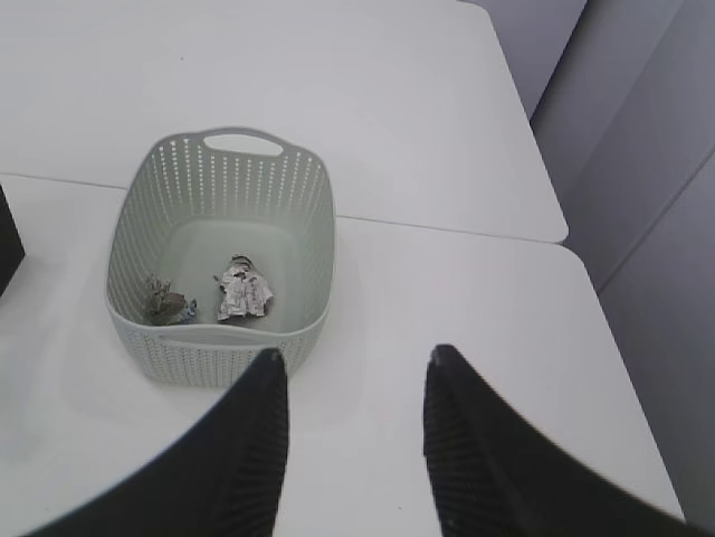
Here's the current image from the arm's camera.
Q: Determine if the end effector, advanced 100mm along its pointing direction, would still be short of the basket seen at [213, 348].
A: Yes
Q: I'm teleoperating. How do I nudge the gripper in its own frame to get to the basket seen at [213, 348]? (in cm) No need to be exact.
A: Left by 9cm; down by 14cm; forward by 20cm
